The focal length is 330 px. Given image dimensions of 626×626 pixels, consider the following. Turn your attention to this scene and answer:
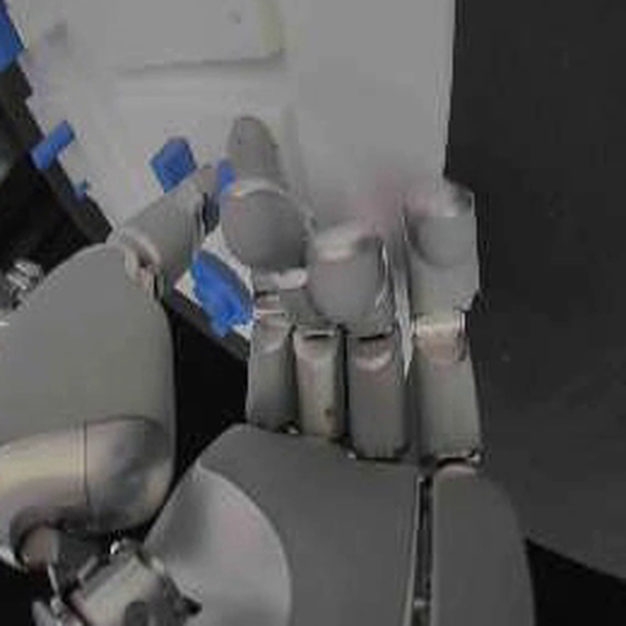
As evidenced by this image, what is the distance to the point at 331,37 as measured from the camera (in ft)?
0.273

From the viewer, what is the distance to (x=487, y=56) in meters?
0.068

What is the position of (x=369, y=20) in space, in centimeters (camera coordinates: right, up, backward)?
(1.9, 6.3, -7.5)

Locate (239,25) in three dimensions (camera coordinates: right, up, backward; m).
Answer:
(-0.021, 0.071, -0.083)

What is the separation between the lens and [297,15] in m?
0.082

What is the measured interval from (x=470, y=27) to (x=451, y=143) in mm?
29

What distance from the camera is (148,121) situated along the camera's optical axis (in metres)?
0.140

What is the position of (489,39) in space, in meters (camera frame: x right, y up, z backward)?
(0.048, 0.051, -0.065)

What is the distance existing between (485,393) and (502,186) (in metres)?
0.113

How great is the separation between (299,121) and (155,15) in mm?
66

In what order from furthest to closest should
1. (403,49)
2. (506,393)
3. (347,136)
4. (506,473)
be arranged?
(506,473), (506,393), (347,136), (403,49)

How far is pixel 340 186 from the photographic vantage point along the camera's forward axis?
0.124 metres

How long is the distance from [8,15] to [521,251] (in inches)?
13.87

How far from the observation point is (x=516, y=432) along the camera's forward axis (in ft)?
0.598

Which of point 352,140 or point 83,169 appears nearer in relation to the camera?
point 352,140

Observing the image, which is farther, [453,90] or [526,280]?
[526,280]

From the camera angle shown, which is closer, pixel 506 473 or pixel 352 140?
pixel 352 140

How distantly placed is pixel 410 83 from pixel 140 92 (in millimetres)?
133

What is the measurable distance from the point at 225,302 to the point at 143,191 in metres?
0.091

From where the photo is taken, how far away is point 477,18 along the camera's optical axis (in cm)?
6.2

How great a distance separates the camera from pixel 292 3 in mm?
80

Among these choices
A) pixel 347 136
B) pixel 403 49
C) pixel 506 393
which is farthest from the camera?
pixel 506 393

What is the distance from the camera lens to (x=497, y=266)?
0.367ft
